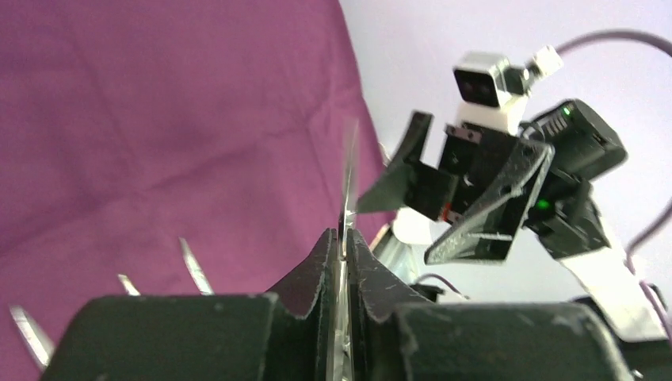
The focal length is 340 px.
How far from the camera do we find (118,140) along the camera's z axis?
30.6 cm

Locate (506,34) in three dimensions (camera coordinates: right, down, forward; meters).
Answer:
(0.323, -0.305, 0.664)

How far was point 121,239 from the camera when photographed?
0.978 feet

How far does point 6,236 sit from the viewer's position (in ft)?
0.768

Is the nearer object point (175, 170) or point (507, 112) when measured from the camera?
point (507, 112)

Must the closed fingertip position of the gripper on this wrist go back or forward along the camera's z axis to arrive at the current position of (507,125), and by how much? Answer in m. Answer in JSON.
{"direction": "forward", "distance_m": 0.149}

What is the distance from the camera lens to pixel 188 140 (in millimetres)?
369

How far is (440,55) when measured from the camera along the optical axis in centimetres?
72.4

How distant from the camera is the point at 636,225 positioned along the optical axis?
2.292 ft

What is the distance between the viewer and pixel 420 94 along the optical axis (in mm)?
769

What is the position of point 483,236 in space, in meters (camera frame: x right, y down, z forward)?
(0.112, 0.036, 0.269)

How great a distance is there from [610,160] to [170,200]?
1.390ft

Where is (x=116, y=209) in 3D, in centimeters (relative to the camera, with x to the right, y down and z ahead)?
(-19.8, 1.7, 29.8)

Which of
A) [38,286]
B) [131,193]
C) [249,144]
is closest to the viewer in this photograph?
[38,286]

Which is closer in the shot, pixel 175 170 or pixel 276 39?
pixel 175 170

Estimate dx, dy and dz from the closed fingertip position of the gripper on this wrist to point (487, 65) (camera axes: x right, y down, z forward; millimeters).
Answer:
(121, -123, 132)

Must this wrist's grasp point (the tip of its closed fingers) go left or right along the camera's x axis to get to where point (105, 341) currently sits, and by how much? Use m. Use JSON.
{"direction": "left", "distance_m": 0.022}

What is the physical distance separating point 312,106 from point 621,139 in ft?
1.958

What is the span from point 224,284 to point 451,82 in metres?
0.609

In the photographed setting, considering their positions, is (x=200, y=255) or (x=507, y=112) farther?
(x=200, y=255)

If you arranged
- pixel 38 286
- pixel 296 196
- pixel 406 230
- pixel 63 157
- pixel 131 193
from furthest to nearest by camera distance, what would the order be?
pixel 406 230
pixel 296 196
pixel 131 193
pixel 63 157
pixel 38 286

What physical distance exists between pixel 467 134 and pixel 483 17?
0.482 m

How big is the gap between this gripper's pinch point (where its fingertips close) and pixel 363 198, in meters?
0.172

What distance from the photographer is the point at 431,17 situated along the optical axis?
70.5 cm

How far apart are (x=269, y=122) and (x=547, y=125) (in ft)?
1.130

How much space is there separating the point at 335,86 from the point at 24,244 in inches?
21.42

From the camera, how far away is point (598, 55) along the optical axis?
621mm
